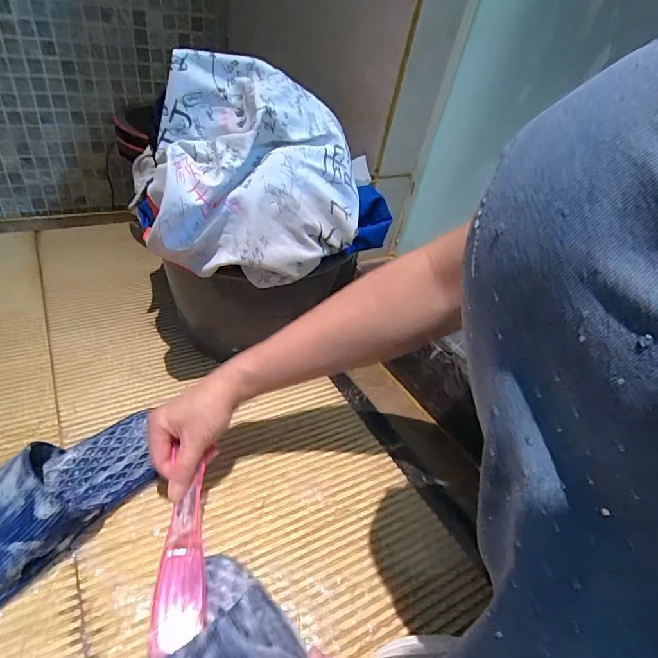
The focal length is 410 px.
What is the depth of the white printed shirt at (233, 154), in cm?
42.0
